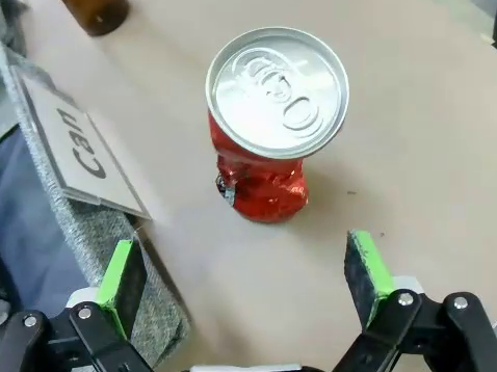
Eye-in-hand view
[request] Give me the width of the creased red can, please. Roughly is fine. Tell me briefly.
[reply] Around 5 centimetres across.
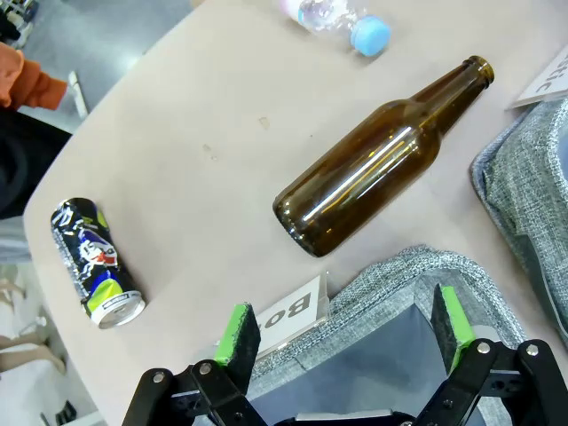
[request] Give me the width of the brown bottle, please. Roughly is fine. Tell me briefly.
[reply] Around 5 centimetres across.
